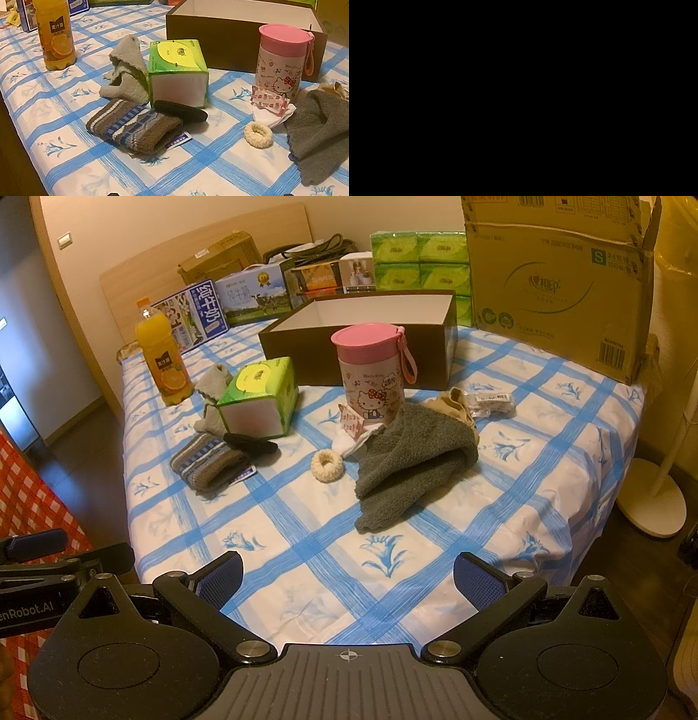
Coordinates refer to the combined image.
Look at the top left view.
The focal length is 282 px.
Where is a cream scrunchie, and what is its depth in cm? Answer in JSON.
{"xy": [259, 134], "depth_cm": 44.6}
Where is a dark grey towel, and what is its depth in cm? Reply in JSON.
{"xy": [324, 132], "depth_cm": 38.0}
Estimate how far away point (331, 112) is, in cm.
39.4
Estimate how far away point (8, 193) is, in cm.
95.7
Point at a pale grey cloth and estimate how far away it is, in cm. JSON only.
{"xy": [127, 72], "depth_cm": 48.9}
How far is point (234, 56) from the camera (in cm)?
58.2
